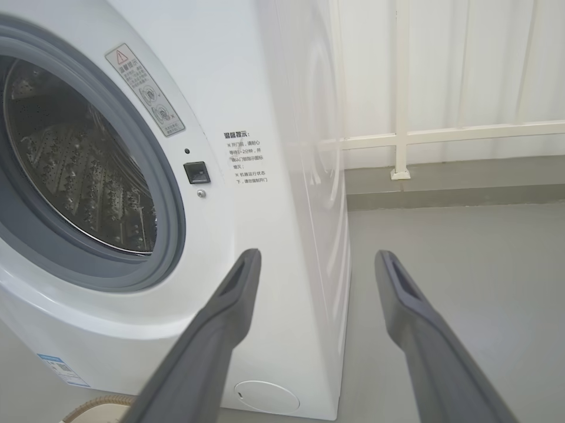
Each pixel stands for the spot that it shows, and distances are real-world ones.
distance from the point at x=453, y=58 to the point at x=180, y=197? about 1006 millimeters
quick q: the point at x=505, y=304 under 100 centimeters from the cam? yes
